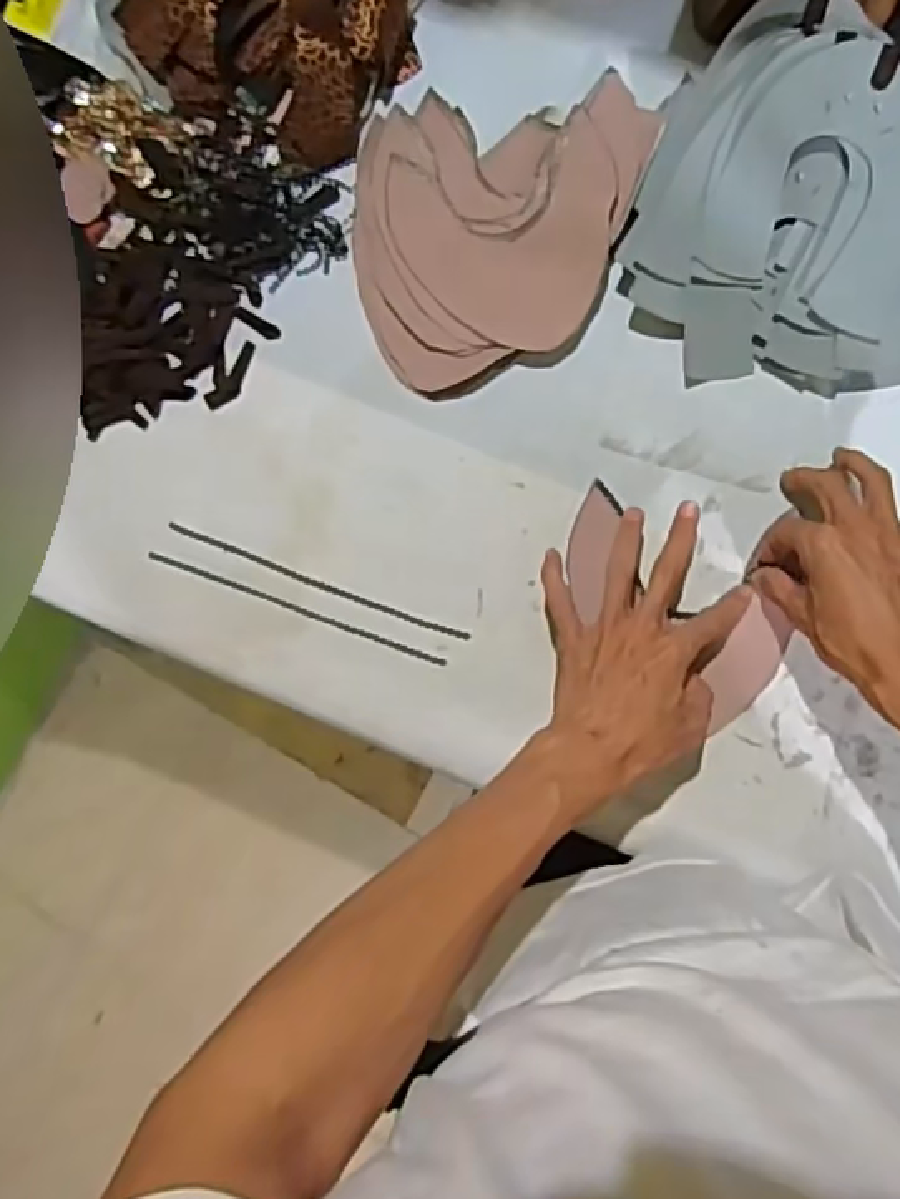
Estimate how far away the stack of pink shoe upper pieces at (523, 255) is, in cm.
67.0
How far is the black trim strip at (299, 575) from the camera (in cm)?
67.1
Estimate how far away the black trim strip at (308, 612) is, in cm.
66.7
